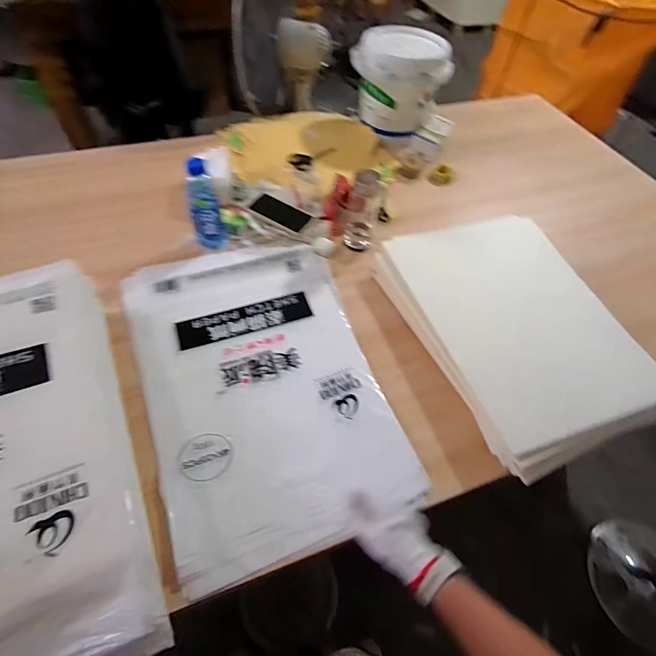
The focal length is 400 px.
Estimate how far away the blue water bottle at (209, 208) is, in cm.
88.9
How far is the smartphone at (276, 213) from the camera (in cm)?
101.6
